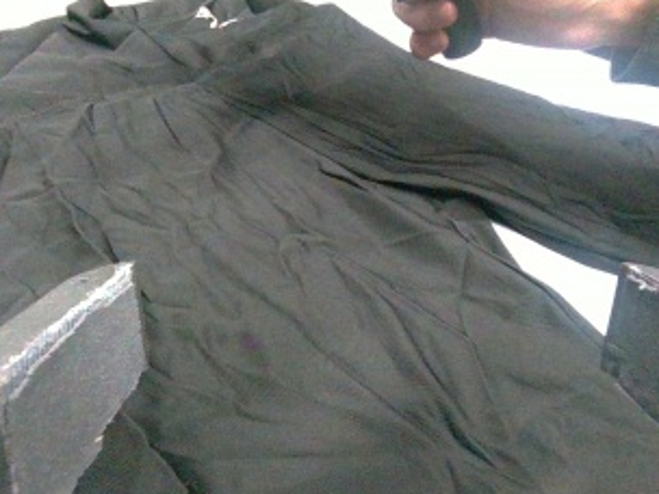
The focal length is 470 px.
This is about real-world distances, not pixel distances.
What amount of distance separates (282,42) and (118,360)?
1.089 feet

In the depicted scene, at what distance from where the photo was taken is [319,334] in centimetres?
17.9

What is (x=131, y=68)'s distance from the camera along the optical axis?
29.5cm

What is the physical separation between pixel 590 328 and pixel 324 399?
0.120 metres

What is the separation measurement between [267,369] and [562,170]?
234mm

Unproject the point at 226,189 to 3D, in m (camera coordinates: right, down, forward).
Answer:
(-0.050, -0.028, 0.229)

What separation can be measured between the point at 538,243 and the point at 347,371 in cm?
13.2

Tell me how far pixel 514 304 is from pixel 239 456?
12.9 cm

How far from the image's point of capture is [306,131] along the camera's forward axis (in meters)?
0.275

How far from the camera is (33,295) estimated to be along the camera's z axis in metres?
0.169

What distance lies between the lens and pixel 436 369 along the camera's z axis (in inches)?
6.89

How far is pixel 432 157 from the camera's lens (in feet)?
0.916

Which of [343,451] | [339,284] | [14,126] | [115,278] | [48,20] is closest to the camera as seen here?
[115,278]

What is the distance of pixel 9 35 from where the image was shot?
31.6 cm

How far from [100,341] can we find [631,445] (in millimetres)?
178

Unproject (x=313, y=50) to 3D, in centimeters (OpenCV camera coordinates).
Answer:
(-1.2, -14.9, 35.7)

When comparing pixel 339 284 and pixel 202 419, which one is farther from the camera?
pixel 339 284

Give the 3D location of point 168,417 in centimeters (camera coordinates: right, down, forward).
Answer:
(-5.1, 5.3, 14.7)

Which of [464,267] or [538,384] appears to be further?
[464,267]

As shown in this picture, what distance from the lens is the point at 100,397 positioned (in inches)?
2.81

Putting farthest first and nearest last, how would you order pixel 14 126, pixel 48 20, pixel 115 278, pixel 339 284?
pixel 48 20
pixel 14 126
pixel 339 284
pixel 115 278

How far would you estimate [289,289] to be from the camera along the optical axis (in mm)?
192
